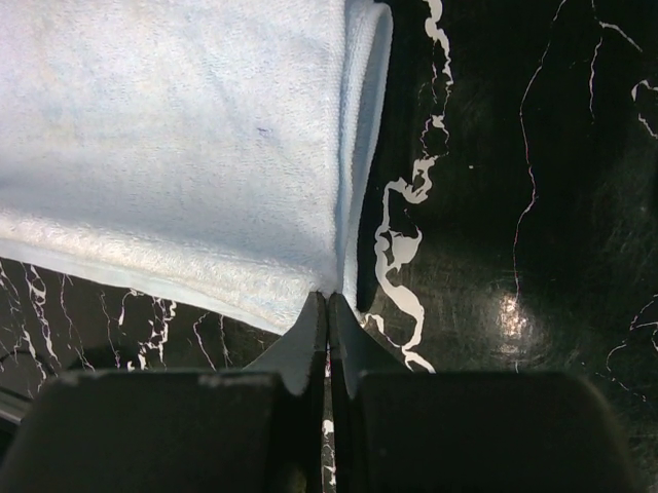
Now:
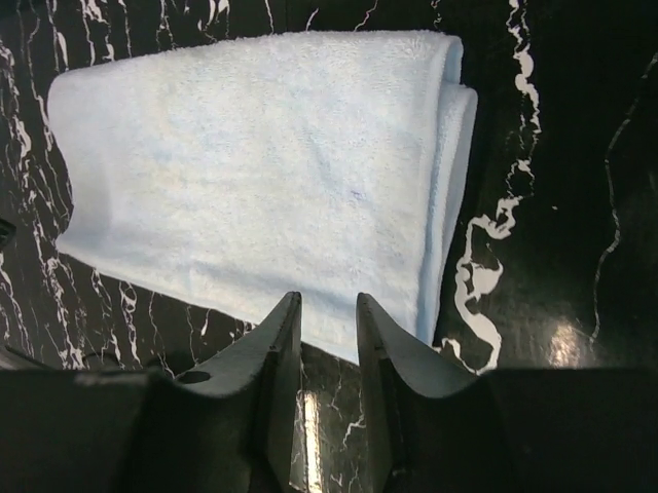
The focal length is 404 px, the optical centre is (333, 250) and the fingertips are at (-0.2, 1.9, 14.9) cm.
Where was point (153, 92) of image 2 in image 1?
[27, 31]
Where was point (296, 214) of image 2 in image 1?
[201, 163]
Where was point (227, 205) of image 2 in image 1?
[124, 162]
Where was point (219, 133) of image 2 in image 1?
[111, 76]
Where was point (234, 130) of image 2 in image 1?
[128, 71]
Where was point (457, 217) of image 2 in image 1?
[370, 165]
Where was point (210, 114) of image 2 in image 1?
[97, 53]
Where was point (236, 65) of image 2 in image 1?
out of view
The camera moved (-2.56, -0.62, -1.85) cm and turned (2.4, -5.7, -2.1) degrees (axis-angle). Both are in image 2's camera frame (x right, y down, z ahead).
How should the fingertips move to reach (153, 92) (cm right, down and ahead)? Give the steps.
Match in image 1: (27, 31)
Lens distortion: small
With the camera's turn undone = (27, 31) rotated by (-2.4, 5.7, 2.1) degrees = (98, 56)
Disparity in x = 98 - 153 = -55 px
Pixels from centre = 98 - 333 = -235 px
Depth = (focal length × move right - pixels from centre × move ahead) / disparity = (404 × (-2.56) - (-235) × (-1.85)) / (-55) = (-1034.24 - 434.75) / (-55) = -1468.99 / (-55) = 26.7 cm
Right of the camera ≈ -12.0 cm
Down from the camera ≈ -10.6 cm
From the fingertips = (right, down, depth) - fingertips = (-12.0, -10.6, 26.7) - (-0.2, 1.9, 14.9) = (-11.8, -12.5, 11.8) cm
Between the fingers? no
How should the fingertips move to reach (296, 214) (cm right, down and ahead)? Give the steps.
Match in image 1: (201, 163)
Lens distortion: small
With the camera's turn undone = (201, 163) rotated by (-2.4, 5.7, 2.1) degrees = (248, 179)
Disparity in x = 248 - 296 = -48 px
Pixels from centre = 248 - 333 = -85 px
Depth = (focal length × move right - pixels from centre × move ahead) / disparity = (404 × (-2.56) - (-85) × (-1.85)) / (-48) = (-1034.24 - 157.25) / (-48) = -1191.49 / (-48) = 24.8 cm
Right of the camera = (x - centre x) × depth / focal length = (296 - 333) × 24.8 / 404 = -2.3 cm
Down from the camera = (y - centre y) × depth / focal length = (214 - 250) × 24.8 / 404 = -2.2 cm
From the fingertips = (right, down, depth) - fingertips = (-2.3, -2.2, 24.8) - (-0.2, 1.9, 14.9) = (-2.1, -4.1, 9.9) cm
Between the fingers? no
